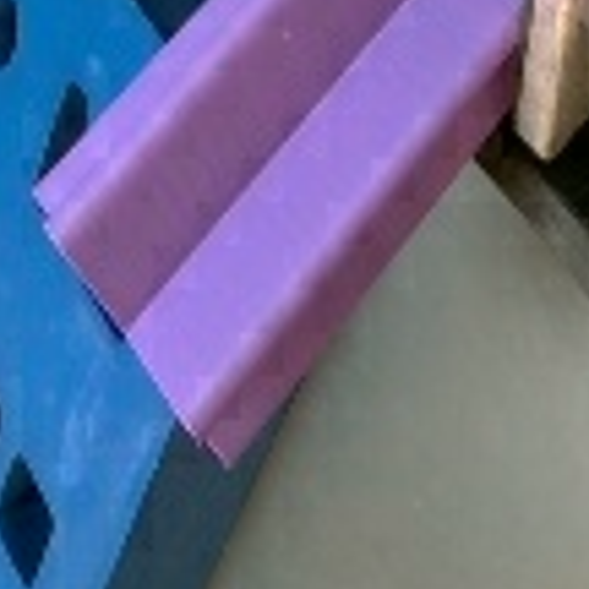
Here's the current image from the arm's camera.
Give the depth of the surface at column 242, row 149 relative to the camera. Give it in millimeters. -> 136mm.
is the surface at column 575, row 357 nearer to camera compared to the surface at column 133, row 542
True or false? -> True.
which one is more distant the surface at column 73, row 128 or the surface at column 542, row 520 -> It would be the surface at column 73, row 128.
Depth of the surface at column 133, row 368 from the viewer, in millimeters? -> That's 231mm.
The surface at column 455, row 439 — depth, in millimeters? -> 226mm or so.
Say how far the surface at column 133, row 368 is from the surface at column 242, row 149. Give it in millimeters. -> approx 106mm
